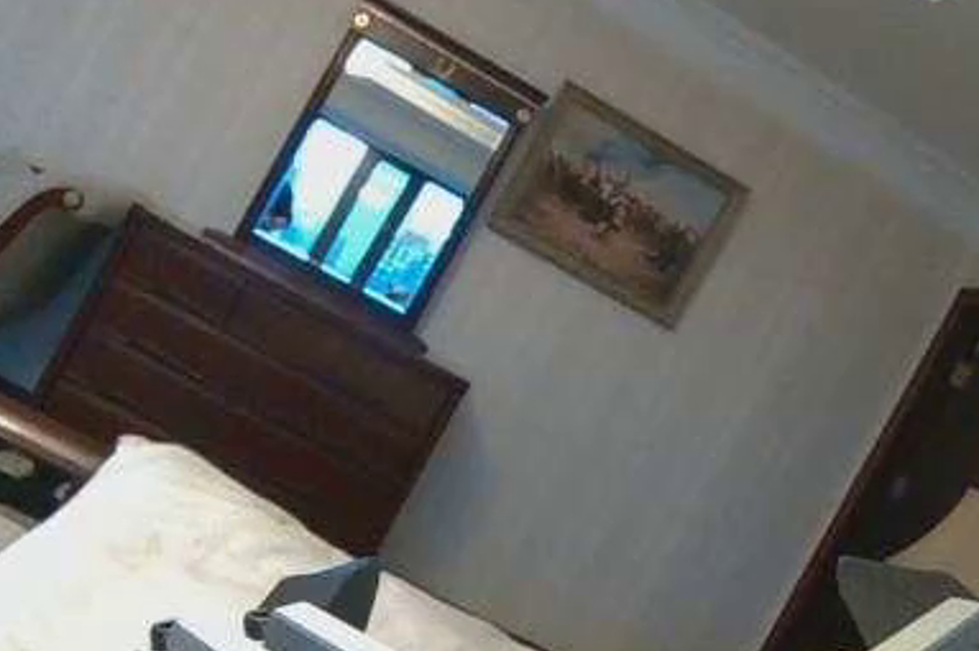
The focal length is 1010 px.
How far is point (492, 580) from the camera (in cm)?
370.9
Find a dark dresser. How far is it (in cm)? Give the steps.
Position in the image: (198, 345)
Edge pixels: (88, 300), (419, 466)
Span in pixels = √((419 - 88)² + (466 - 300)²) = 370 px
Physical span ≈ 110.7 cm
Depth = focal length × physical span / span in pixels = 1010 × 110.7 / 370 = 302.2 cm
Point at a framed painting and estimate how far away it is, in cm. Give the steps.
Position in the image: (607, 195)
Edge pixels: (524, 151), (713, 259)
Span in pixels = √((713 - 524)² + (259 - 151)²) = 218 px
Physical span ≈ 80.3 cm
Depth = focal length × physical span / span in pixels = 1010 × 80.3 / 218 = 372.0 cm
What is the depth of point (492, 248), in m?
3.628
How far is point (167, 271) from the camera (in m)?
3.004
